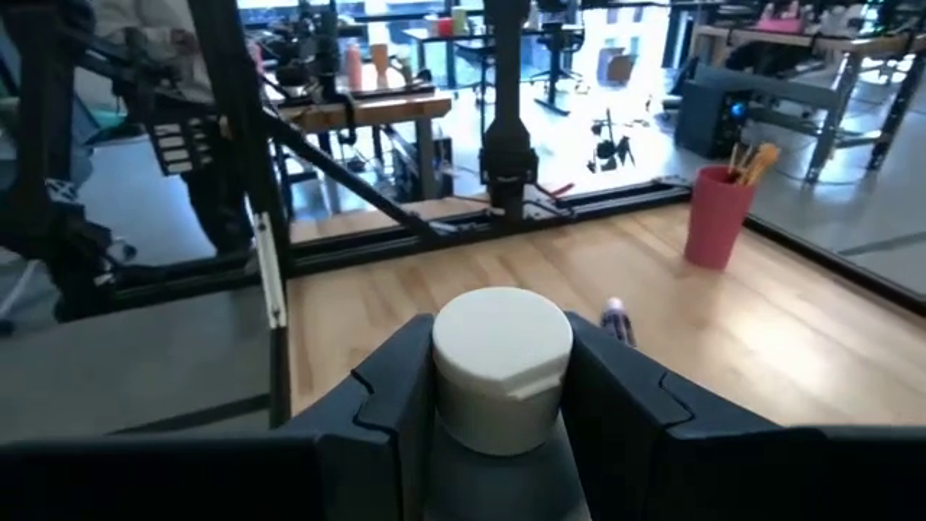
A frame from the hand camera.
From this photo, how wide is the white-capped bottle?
23mm.
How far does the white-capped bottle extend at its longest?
34mm.
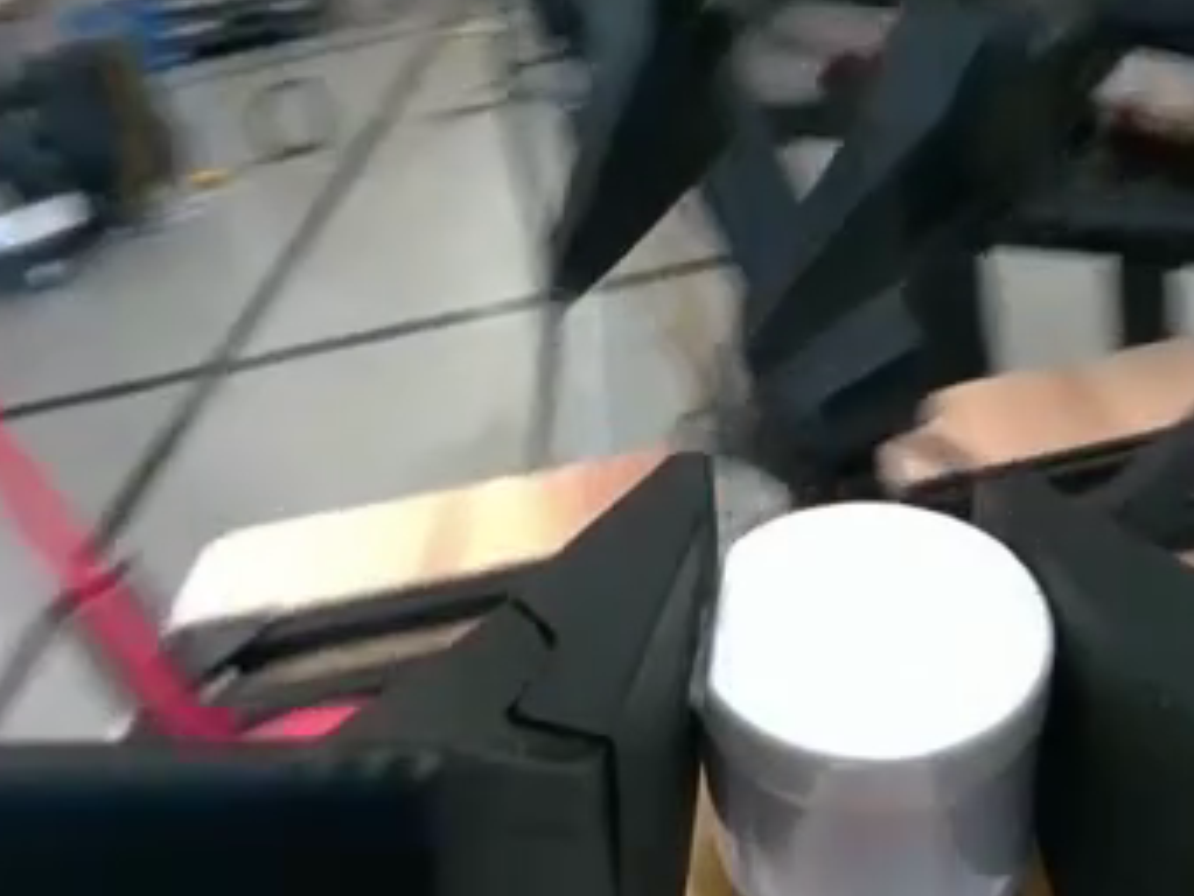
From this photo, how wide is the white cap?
25mm.
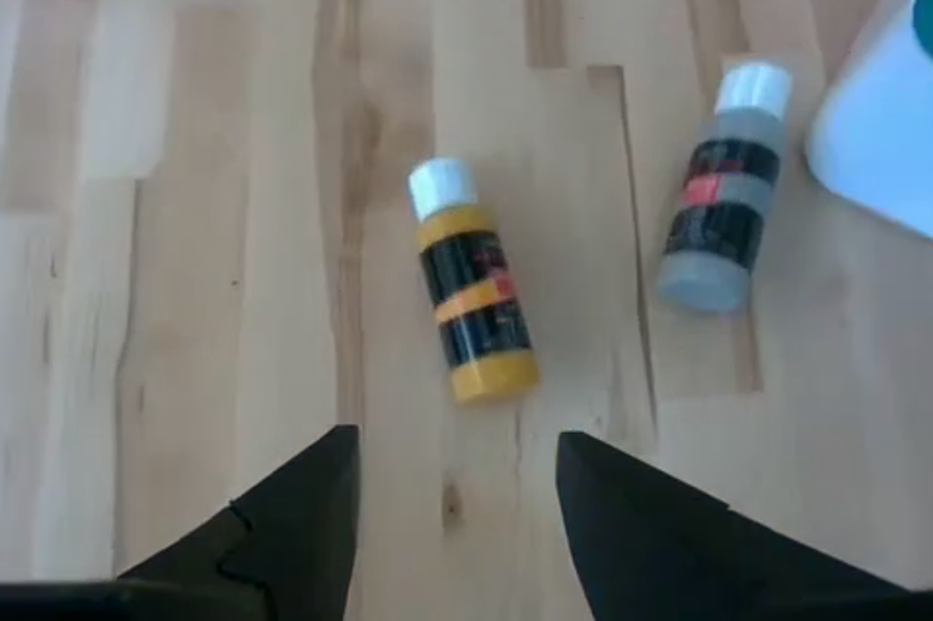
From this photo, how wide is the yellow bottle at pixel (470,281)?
32mm.
